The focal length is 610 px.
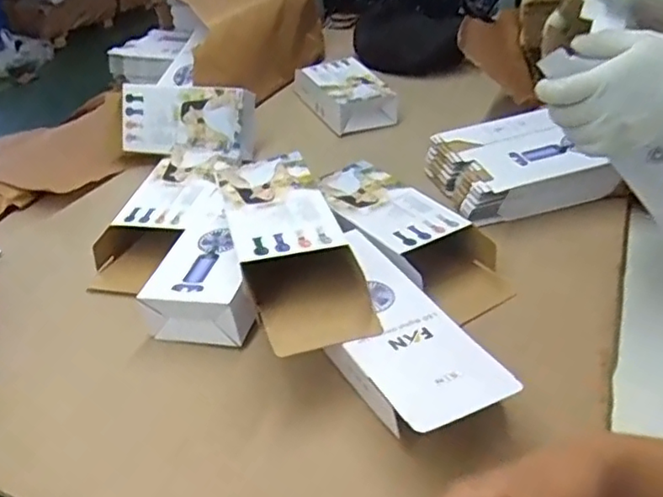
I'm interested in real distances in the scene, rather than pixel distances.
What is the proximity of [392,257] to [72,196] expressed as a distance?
47.7cm

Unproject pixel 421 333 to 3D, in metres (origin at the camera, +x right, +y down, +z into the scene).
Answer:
(0.074, 0.070, 0.510)

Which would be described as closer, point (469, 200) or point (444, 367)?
point (444, 367)

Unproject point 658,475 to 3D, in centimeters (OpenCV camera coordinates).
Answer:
(17.3, 12.0, 33.2)

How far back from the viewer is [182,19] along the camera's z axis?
1.17m

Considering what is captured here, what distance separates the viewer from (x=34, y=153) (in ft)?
2.99

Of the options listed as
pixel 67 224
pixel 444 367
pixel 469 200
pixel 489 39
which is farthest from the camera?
pixel 489 39

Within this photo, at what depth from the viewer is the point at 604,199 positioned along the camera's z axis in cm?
74.7

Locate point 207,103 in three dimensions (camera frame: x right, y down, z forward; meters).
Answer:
(-0.174, -0.204, 0.857)

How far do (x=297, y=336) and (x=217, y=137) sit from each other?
43.2 centimetres

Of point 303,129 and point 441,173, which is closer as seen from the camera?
point 441,173

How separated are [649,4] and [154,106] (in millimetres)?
617

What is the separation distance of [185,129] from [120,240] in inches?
9.70

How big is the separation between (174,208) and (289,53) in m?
0.54

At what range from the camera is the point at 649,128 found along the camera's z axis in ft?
1.73

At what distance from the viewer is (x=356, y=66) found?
3.415 ft

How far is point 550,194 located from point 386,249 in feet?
0.76

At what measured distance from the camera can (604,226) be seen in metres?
0.77

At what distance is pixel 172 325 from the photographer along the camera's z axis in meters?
0.58

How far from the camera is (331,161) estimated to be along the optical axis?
975 mm

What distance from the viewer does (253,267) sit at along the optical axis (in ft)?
1.73

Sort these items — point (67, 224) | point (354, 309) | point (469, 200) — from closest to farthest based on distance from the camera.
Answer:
point (354, 309)
point (469, 200)
point (67, 224)

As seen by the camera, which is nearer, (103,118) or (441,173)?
(441,173)
